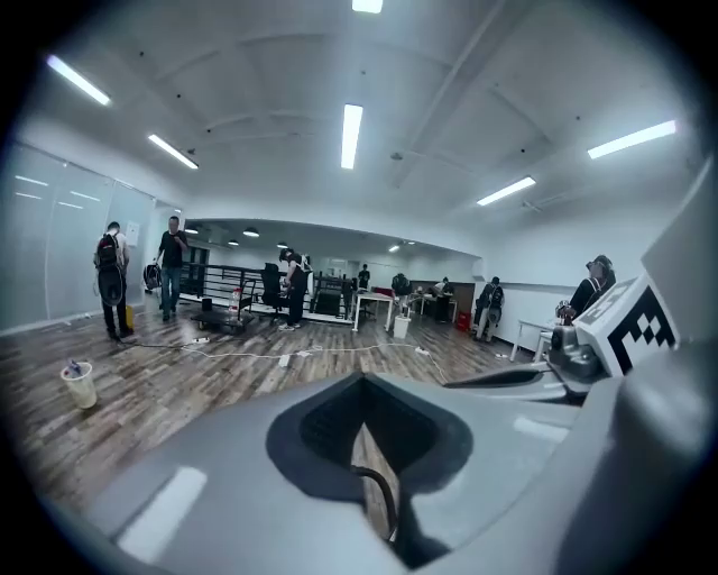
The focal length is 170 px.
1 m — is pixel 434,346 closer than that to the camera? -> nope
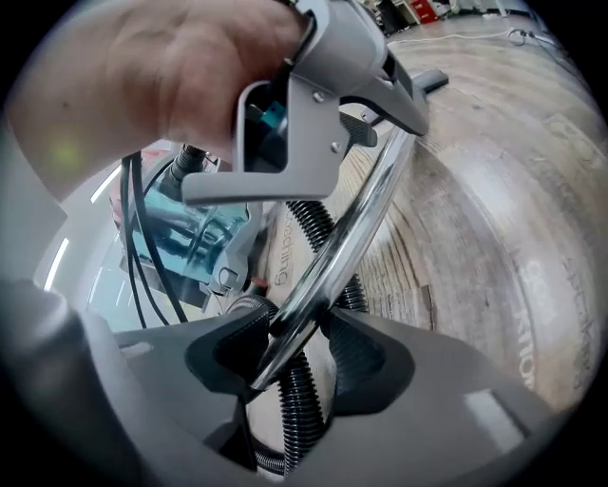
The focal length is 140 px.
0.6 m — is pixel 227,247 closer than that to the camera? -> yep
